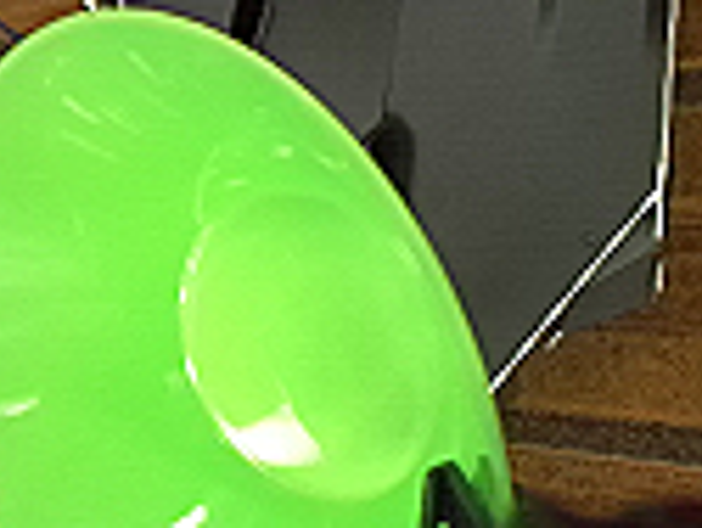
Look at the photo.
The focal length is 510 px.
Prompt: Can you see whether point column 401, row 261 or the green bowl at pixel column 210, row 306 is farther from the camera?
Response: green bowl at pixel column 210, row 306

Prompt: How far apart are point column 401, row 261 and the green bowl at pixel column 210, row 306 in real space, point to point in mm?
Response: 78

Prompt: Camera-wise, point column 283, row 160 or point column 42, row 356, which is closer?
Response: point column 283, row 160

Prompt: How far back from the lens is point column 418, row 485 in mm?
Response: 148

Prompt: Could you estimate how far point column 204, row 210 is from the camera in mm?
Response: 172

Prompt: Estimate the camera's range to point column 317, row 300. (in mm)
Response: 160

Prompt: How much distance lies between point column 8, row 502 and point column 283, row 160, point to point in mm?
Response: 132

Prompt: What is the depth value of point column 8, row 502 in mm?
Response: 161

